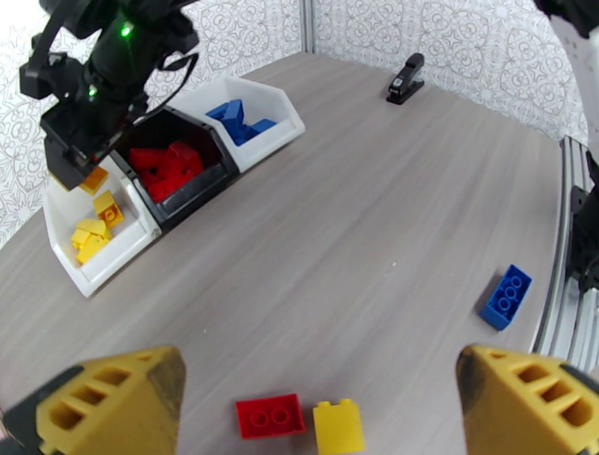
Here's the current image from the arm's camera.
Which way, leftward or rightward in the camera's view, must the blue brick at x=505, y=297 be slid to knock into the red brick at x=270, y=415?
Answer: leftward
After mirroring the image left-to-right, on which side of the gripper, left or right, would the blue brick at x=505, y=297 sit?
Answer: left
